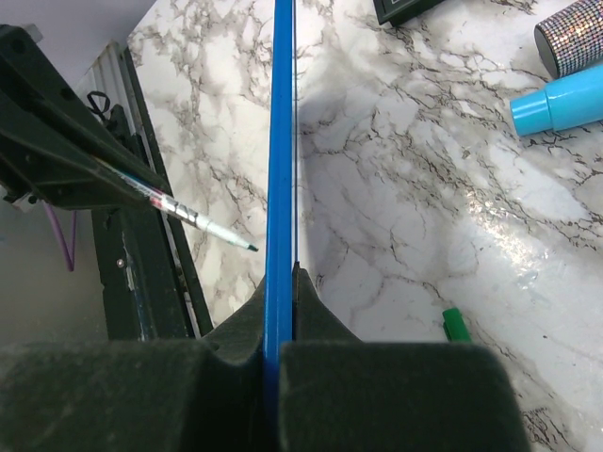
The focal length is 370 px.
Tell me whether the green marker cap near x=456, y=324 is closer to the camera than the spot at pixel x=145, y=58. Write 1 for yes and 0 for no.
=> 1
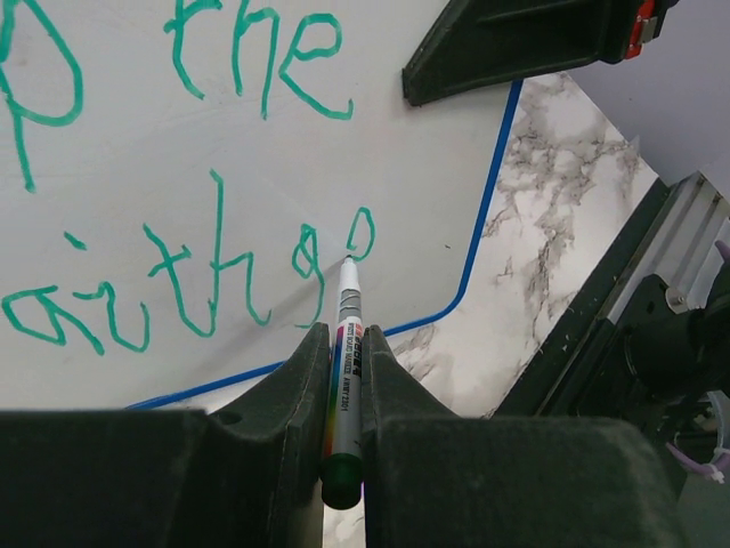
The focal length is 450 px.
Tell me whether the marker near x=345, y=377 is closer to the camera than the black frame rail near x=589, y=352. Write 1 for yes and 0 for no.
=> 1
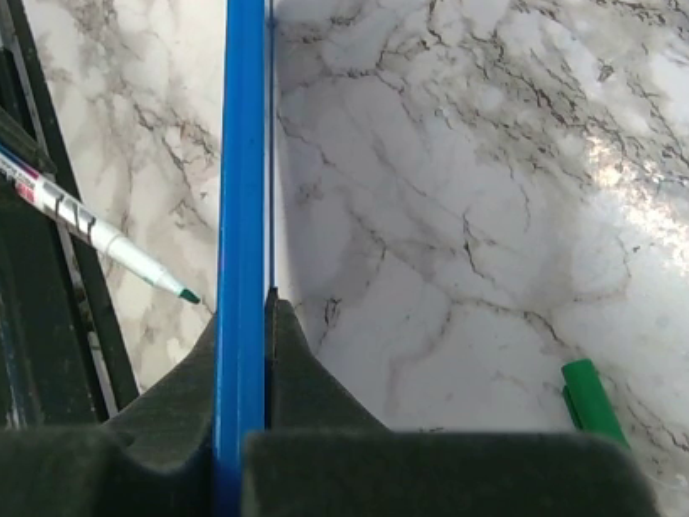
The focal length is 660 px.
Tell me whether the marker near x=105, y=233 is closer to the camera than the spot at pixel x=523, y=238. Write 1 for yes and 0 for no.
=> 1
